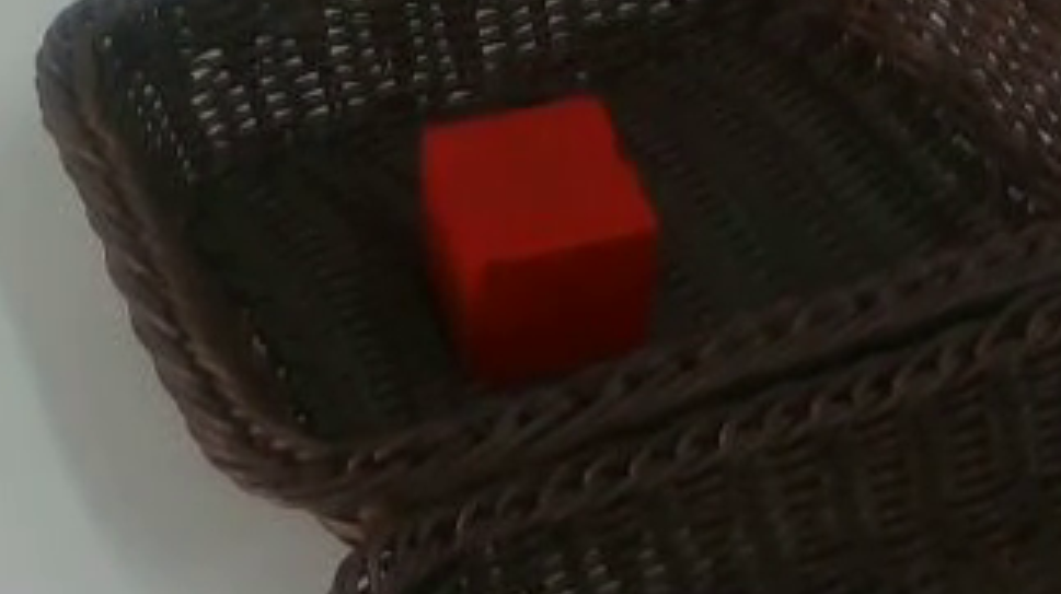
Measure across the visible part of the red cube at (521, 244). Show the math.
Actual size ≈ 5.9 cm
Edges: (432, 261), (655, 220)
Size in the image = √((655 - 432)² + (261 - 220)²) = 227 px
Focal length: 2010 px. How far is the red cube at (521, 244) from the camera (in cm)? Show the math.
Depth = focal length × actual size / size in the image = 2010 × 5.9 / 227 = 52.2 cm
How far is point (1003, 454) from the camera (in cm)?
50.3
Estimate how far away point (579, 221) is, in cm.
50.7
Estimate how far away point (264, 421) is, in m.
0.462
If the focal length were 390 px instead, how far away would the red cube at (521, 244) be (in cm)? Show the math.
Depth = focal length × actual size / size in the image = 390 × 5.9 / 227 = 10.1 cm
